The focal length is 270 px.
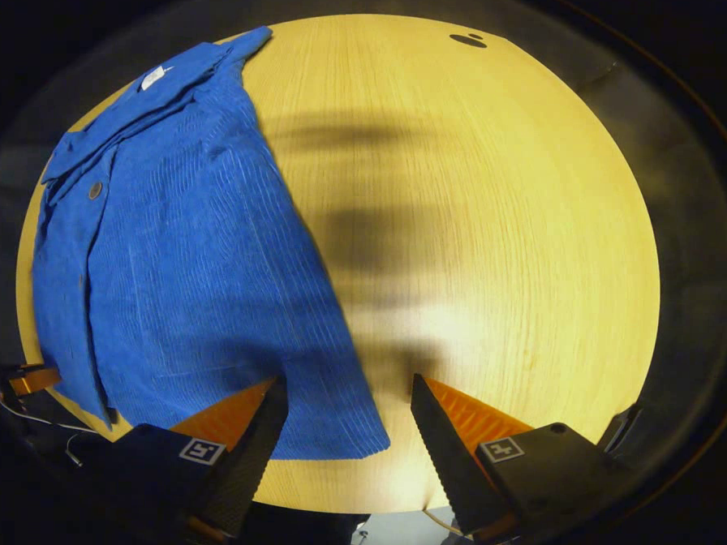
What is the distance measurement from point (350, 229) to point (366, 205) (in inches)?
0.77

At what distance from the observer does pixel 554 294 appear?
14.6 centimetres

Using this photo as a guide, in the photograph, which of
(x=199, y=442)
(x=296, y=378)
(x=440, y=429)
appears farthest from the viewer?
(x=296, y=378)

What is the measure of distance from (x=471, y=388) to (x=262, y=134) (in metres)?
0.248

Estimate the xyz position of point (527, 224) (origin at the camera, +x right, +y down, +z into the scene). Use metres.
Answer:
(0.115, -0.040, 0.154)

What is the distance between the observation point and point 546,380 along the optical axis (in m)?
0.139

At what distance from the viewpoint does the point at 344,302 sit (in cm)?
14.8

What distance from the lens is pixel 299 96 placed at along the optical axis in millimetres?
172

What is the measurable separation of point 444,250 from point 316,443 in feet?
0.534

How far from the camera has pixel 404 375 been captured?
14.2 cm

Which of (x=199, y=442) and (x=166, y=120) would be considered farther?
(x=166, y=120)

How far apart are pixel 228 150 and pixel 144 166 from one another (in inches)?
3.73

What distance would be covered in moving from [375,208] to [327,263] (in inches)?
1.88

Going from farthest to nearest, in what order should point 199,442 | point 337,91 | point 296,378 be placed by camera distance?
point 337,91 → point 296,378 → point 199,442

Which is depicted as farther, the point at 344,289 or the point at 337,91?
the point at 337,91

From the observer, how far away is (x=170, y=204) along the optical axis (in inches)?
5.77

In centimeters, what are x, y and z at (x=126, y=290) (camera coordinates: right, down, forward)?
(-18.2, 1.3, 13.8)

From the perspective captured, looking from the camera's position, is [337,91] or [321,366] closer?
[321,366]

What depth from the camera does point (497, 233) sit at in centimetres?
15.3

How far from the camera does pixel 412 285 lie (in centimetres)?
14.8

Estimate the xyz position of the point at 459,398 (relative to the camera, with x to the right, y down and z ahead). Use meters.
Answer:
(0.050, 0.071, 0.111)

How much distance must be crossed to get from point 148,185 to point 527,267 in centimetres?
29.3

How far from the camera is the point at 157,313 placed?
5.48 inches
